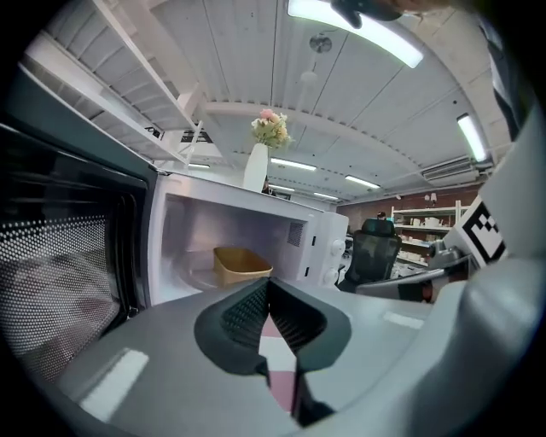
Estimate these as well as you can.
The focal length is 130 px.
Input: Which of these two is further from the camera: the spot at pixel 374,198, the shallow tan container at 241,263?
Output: The spot at pixel 374,198.
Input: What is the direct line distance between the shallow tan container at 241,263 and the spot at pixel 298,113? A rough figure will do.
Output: 2.5 m.
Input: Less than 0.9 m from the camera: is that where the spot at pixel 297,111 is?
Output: No.
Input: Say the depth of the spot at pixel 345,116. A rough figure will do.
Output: 1.7 m.
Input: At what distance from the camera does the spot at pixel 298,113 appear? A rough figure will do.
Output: 1.8 m.
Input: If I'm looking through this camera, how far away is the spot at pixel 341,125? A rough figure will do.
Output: 1.9 m.
